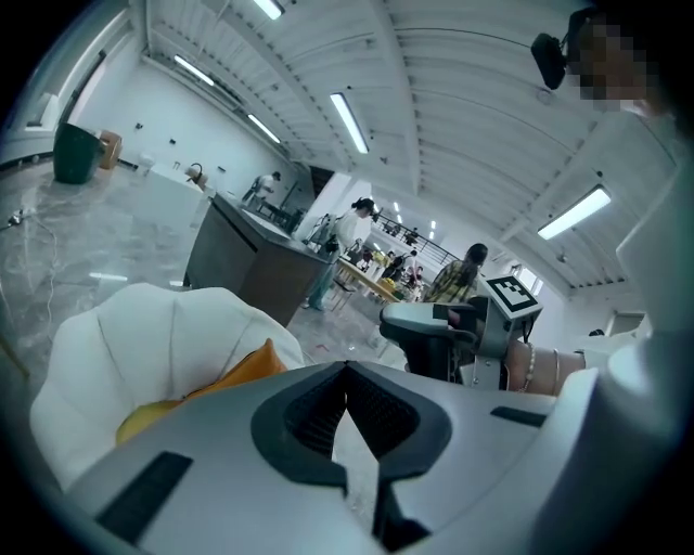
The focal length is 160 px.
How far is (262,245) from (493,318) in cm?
69.7

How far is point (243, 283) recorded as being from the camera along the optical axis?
0.63 m

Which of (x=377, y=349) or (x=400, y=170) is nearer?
(x=377, y=349)

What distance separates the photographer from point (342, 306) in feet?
9.37

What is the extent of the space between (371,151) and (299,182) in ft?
9.32

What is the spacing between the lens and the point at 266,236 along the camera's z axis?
621mm

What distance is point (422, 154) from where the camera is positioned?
2.19m

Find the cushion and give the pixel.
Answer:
(244,369)

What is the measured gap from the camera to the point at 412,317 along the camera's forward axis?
0.17 meters

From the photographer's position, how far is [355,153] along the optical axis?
10.837ft

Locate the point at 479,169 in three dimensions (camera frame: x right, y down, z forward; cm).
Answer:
(190.2, -155.0, 168.6)

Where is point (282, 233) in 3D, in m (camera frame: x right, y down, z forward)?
(-0.399, -0.281, 0.972)

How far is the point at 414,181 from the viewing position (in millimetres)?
2737

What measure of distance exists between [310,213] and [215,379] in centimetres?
461.8

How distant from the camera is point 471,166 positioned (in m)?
1.75

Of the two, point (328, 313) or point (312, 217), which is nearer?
point (328, 313)

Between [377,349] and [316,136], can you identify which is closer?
[377,349]

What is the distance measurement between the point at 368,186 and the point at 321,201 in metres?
1.34
